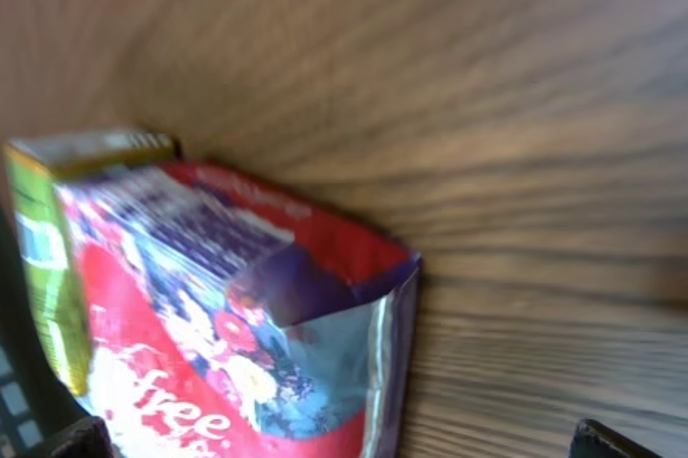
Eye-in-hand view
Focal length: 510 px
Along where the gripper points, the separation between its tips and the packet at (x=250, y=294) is 4cm.
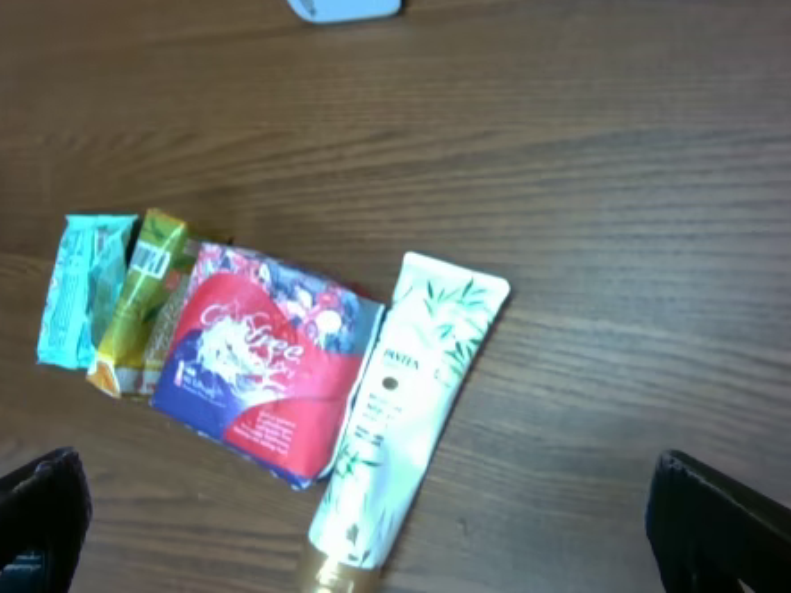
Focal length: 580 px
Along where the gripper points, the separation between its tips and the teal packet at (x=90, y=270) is 35cm.
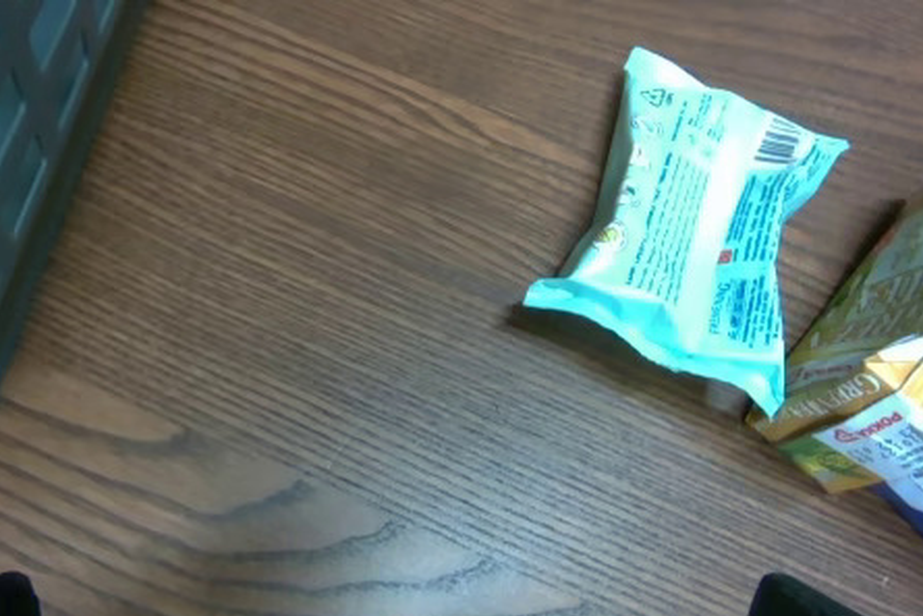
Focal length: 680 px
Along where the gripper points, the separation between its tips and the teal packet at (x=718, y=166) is 17cm.
